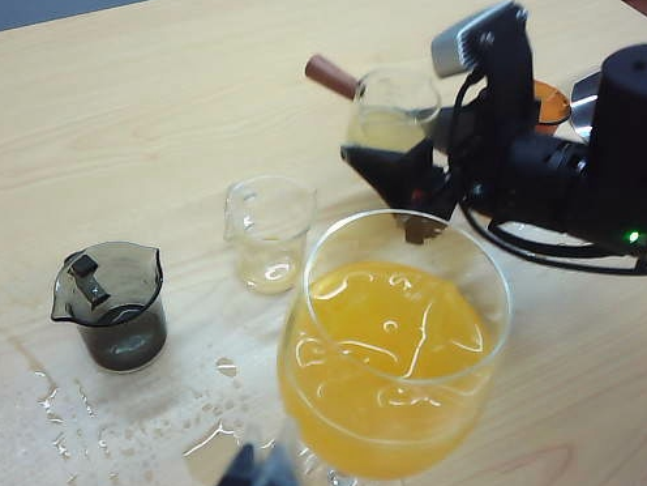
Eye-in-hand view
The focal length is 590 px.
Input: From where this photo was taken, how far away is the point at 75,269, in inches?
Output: 14.1
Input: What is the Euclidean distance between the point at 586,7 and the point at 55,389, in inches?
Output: 27.2
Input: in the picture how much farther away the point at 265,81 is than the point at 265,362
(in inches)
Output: 7.2
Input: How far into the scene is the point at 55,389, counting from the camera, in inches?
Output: 14.2
